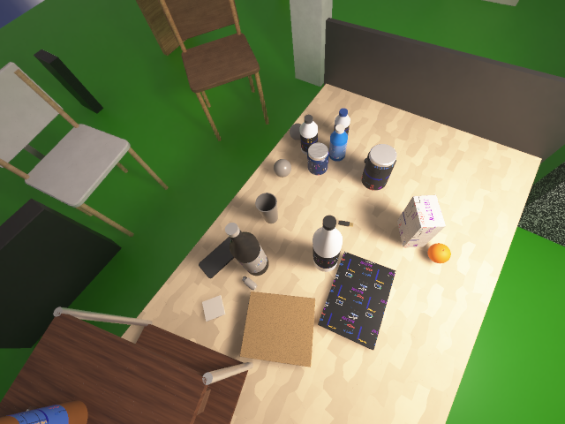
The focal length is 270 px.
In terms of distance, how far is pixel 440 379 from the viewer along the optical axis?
69.0cm

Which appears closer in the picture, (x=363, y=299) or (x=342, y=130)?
(x=363, y=299)

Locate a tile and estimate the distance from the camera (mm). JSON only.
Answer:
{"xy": [214, 308], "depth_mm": 822}

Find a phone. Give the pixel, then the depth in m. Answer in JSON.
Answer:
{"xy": [216, 259], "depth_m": 0.891}

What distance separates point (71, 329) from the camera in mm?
519

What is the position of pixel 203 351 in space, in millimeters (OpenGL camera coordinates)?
(-223, -393, -764)

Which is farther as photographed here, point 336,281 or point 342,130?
point 342,130

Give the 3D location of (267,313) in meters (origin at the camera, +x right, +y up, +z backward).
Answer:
(-0.041, -0.287, -0.767)

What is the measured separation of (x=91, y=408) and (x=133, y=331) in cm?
39.4

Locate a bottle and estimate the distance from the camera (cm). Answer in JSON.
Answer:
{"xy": [327, 245], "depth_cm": 65.5}

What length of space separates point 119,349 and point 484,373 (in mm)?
1498

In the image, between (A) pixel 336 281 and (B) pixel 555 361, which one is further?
(B) pixel 555 361

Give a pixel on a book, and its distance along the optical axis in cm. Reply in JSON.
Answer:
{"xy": [357, 299], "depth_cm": 78.1}

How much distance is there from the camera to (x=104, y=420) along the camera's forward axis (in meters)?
0.447

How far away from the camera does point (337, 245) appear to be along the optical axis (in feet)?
2.184

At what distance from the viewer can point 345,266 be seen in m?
0.827

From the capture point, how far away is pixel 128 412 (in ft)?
1.471

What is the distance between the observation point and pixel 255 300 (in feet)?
2.578

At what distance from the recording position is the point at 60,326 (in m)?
0.524

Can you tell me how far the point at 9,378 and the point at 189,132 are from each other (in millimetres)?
1800

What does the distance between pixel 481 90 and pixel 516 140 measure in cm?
22.9
